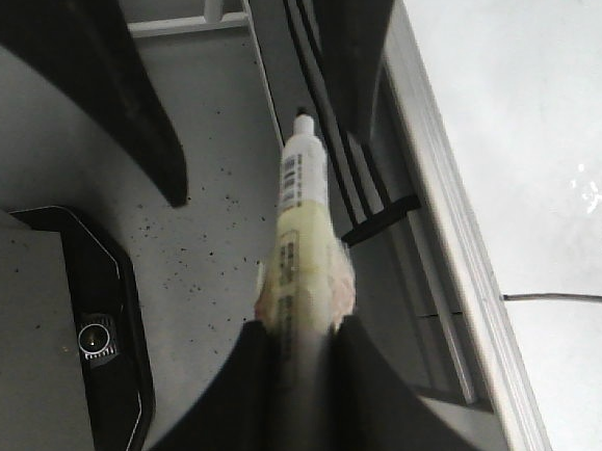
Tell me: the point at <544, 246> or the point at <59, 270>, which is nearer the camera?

The point at <544, 246>

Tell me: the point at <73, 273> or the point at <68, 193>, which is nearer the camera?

The point at <73, 273>

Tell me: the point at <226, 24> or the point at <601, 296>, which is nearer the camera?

The point at <601, 296>

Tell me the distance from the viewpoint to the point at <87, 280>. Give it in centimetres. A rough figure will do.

Around 88 cm

